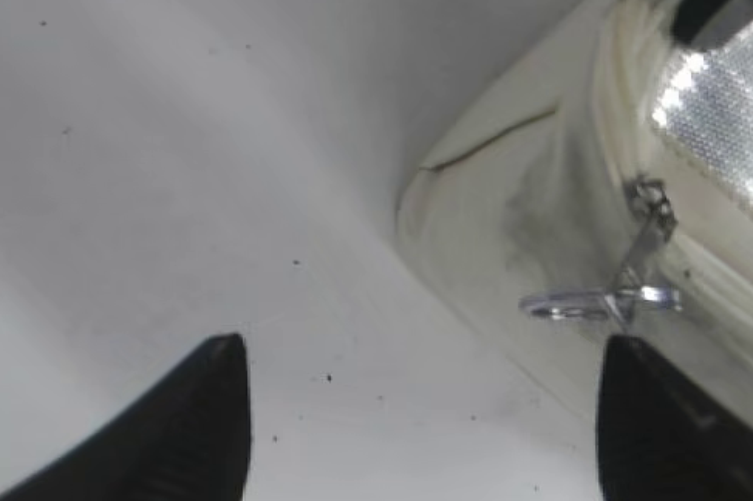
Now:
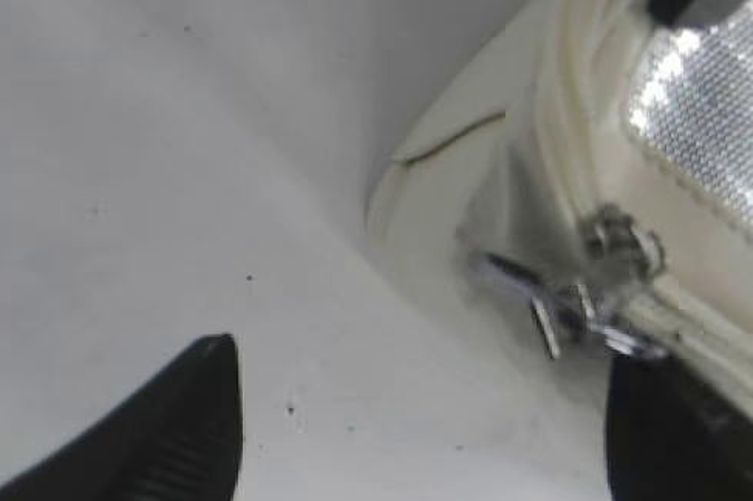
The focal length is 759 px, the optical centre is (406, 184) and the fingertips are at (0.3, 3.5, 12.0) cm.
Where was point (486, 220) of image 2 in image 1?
[538, 190]
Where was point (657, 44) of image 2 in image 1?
[674, 60]
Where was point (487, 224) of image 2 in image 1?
[538, 194]
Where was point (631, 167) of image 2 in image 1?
[655, 149]
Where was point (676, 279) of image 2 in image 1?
[685, 233]
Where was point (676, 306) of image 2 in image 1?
[686, 253]
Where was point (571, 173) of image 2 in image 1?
[619, 146]
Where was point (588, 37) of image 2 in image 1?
[633, 45]
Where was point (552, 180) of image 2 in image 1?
[604, 150]
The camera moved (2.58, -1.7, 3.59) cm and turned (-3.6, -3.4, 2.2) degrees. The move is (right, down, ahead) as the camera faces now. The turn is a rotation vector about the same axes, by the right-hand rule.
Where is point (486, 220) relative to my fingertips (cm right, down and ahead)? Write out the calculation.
Match in image 1: (538, 190)
Lens distortion: small
With the camera's turn undone = (538, 190) rotated by (3.6, 3.4, -2.2) degrees = (584, 136)
Shift in x = 584 − 486 = 98 px
Pixels from centre = 584 − 406 = 178 px
Depth = (focal length × move right − pixels from centre × move ahead) ÷ shift = (759 × 2.58 − 178 × 3.59) ÷ 98 = (1958.22 − 639.02) ÷ 98 = 1319.2 ÷ 98 = 13.5 cm
Right of the camera = (x − centre x) × depth ÷ focal length = (486 − 406) × 13.5 ÷ 759 = 1.4 cm
Down from the camera = (y − centre y) × depth ÷ focal length = (220 − 184) × 13.5 ÷ 759 = 0.6 cm
From the fingertips = (right, down, depth) − fingertips = (1.4, 0.6, 13.5) − (0.3, 3.5, 12.0) = (1.1, -2.9, 1.5) cm
Between the fingers? no
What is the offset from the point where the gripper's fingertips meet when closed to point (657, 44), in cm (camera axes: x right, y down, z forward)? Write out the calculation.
Match in image 1: (674, 60)
Lens distortion: small
With the camera's turn undone = (674, 60) rotated by (3.6, 3.4, -2.2) degrees = (724, -5)
Shift in x = 724 − 657 = 67 px
Pixels from centre = 724 − 406 = 318 px
Depth = (focal length × move right − pixels from centre × move ahead) ÷ shift = (759 × 2.58 − 318 × 3.59) ÷ 67 = (1958.22 − 1141.62) ÷ 67 = 816.6 ÷ 67 = 12.2 cm
Right of the camera = (x − centre x) × depth ÷ focal length = (657 − 406) × 12.2 ÷ 759 = 4.0 cm
Down from the camera = (y − centre y) × depth ÷ focal length = (44 − 184) × 12.2 ÷ 759 = -2.3 cm
From the fingertips = (right, down, depth) − fingertips = (4.0, -2.3, 12.2) − (0.3, 3.5, 12.0) = (3.7, -5.8, 0.2) cm
Between the fingers? no
